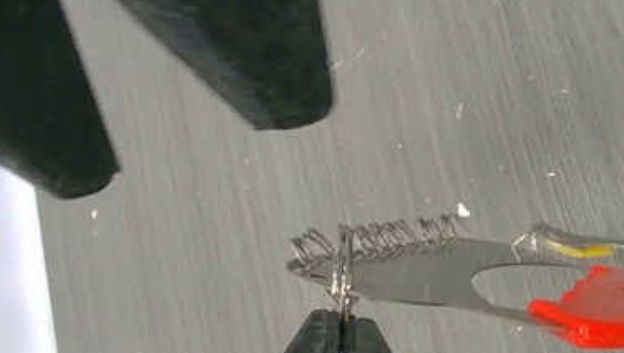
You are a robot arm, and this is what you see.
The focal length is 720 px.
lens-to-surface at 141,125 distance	0.690 m.
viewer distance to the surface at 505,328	0.430 m.
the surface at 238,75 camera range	0.093 m.
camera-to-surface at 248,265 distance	0.583 m.
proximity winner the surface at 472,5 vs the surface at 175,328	The surface at 472,5.
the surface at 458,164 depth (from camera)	0.462 m.
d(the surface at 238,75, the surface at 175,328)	0.577 m.
